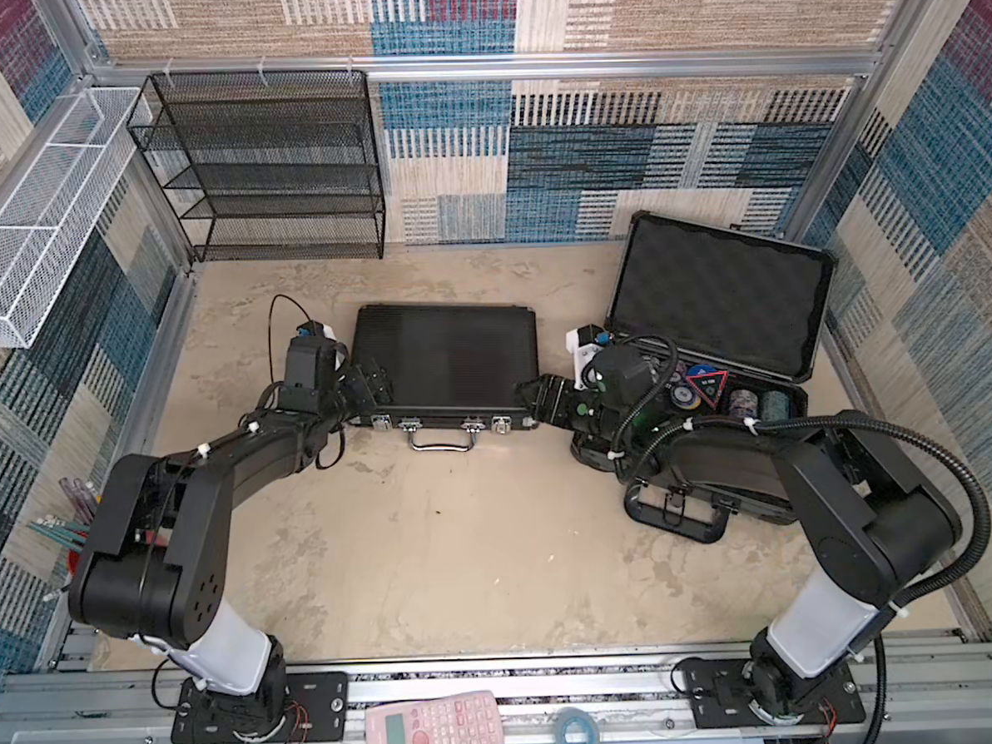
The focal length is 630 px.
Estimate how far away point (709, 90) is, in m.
1.02
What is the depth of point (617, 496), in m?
0.92
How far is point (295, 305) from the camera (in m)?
0.88
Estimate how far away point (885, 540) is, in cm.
47.6
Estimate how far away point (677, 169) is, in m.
1.16
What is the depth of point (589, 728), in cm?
72.6
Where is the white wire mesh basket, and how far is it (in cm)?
(3, 290), 71.9 cm
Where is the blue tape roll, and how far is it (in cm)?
(587, 719), 72.7 cm
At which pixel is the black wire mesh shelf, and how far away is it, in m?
(255, 164), 1.118 m
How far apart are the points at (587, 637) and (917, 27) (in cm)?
96.1
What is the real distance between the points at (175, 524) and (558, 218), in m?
0.90
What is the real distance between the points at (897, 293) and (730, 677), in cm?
61.7
